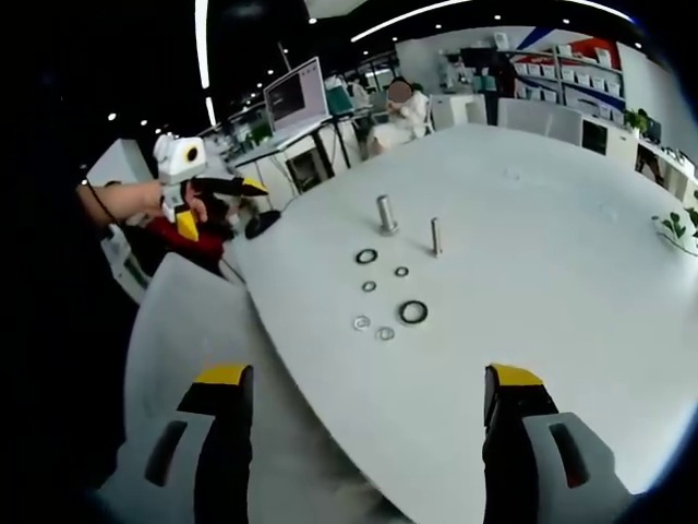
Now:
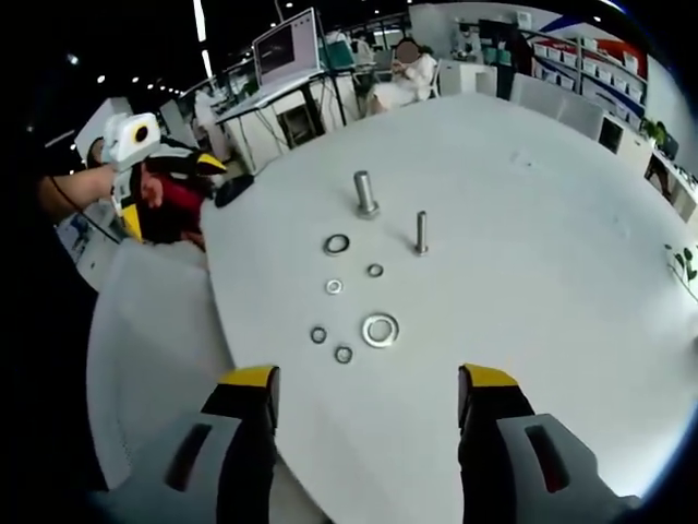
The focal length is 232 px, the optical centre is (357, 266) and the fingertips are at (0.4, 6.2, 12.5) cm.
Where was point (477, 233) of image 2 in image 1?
[481, 235]
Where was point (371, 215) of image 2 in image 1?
[392, 232]
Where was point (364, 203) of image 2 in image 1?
[386, 223]
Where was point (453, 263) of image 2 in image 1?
[464, 259]
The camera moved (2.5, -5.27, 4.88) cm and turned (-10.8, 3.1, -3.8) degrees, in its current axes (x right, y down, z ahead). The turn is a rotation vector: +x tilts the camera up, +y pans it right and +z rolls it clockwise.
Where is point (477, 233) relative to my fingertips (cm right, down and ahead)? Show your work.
In image 1: (481, 235)
Lens distortion: significant, but it mostly cancels in the depth
With the camera's turn undone = (481, 235) rotated by (10.8, -3.1, 3.8) degrees = (473, 199)
Parallax in y = 199 - 233 = -34 px
Pixels from centre = 199 - 266 = -67 px
Depth = (focal length * move down - pixels from centre * move ahead) / parallax = (232 * (-5.27) - (-67) * 4.88) / (-34) = (-1222.64 - (-326.96)) / (-34) = -895.68 / (-34) = 26.3 cm
Right of the camera ~ 15.1 cm
Down from the camera ~ -4.2 cm
From the fingertips = (right, down, depth) - fingertips = (15.1, -4.2, 26.3) - (0.4, 6.2, 12.5) = (14.7, -10.4, 13.8) cm
Between the fingers? no
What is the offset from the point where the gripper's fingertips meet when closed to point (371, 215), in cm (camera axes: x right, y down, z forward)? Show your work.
In image 1: (392, 232)
Lens distortion: small
With the camera's turn undone = (392, 232) rotated by (10.8, -3.1, 3.8) degrees = (384, 188)
Parallax in y = 188 - 215 = -27 px
Pixels from centre = 188 - 266 = -78 px
Depth = (focal length * move down - pixels from centre * move ahead) / parallax = (232 * (-5.27) - (-78) * 4.88) / (-27) = (-1222.64 - (-380.64)) / (-27) = -842 / (-27) = 31.2 cm
Right of the camera ~ 1.9 cm
Down from the camera ~ -7.0 cm
From the fingertips = (right, down, depth) - fingertips = (1.9, -7.0, 31.2) - (0.4, 6.2, 12.5) = (1.5, -13.2, 18.7) cm
Between the fingers? no
